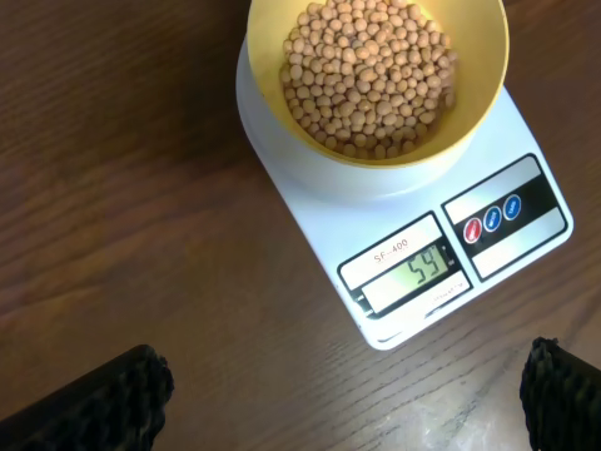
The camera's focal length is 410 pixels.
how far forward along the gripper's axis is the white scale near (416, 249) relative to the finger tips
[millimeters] 143 mm.
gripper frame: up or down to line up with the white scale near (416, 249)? Down.
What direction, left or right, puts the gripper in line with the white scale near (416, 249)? Right.
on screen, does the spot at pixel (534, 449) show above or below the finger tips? Below.
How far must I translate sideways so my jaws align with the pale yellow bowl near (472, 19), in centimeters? Right 6.2 cm.
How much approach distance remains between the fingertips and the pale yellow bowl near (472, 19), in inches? 6.1 in.
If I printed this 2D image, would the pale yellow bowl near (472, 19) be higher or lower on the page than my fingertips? Higher.
